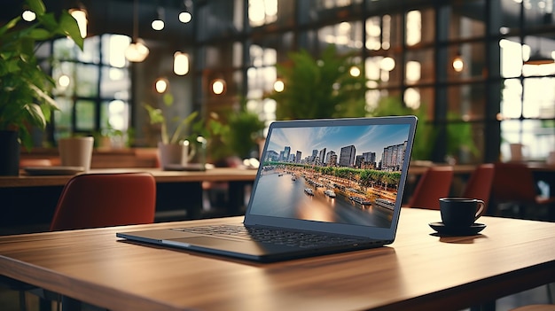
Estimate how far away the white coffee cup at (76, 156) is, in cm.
306.8
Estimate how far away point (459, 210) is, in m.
1.385
